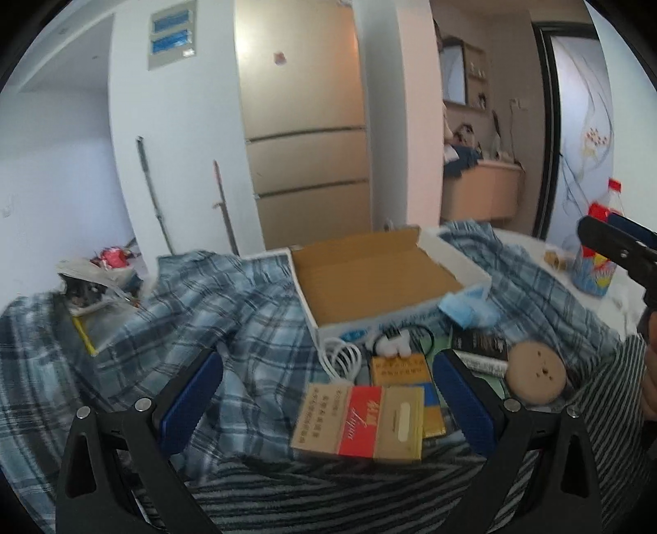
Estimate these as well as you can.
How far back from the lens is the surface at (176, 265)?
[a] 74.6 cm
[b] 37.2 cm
b
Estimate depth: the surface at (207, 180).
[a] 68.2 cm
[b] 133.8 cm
b
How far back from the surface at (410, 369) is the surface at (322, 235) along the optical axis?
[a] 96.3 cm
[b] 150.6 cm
a
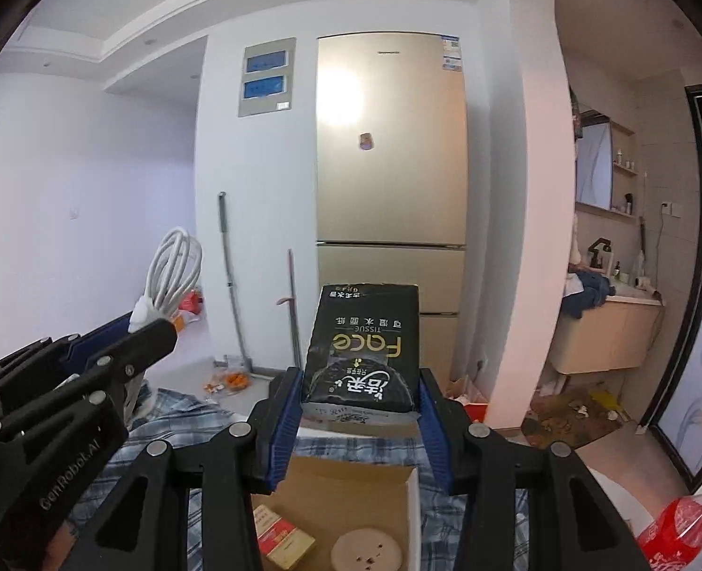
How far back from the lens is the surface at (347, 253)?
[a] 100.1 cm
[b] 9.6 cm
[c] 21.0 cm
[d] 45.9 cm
a
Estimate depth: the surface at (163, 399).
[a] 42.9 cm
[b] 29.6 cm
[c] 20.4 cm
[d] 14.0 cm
a
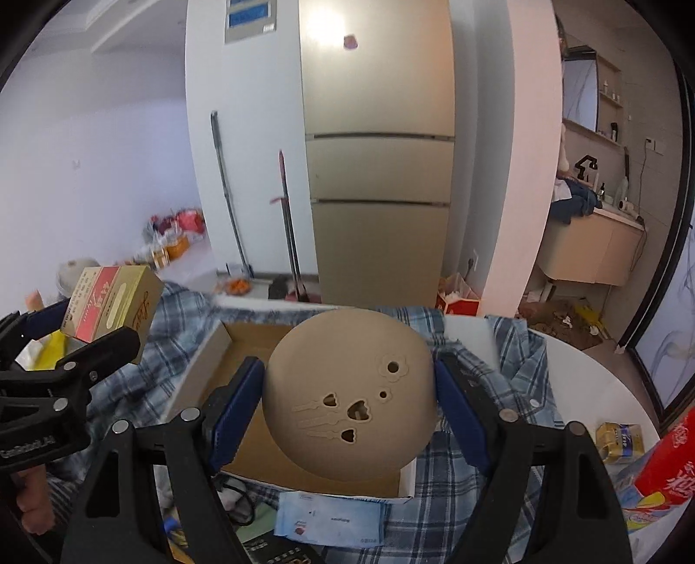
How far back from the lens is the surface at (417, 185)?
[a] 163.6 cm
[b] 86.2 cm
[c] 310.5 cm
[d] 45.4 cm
b
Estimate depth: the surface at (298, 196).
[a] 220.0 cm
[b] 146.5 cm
b
